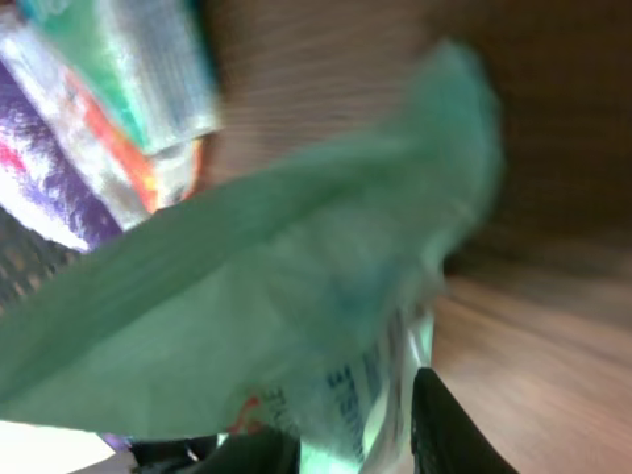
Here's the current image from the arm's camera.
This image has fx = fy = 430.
The estimated depth of point [469, 374] from the camera is 11.8 cm.
The estimated depth of point [514, 328] from the camera is 9.1 cm.
Point [84, 78] and point [432, 396] differ in depth, and the closer of them is point [432, 396].
Point [242, 120] appears at a camera distance of 13.9 cm.
From the camera, point [383, 152] is more distant than point [547, 162] by 2.3 cm.
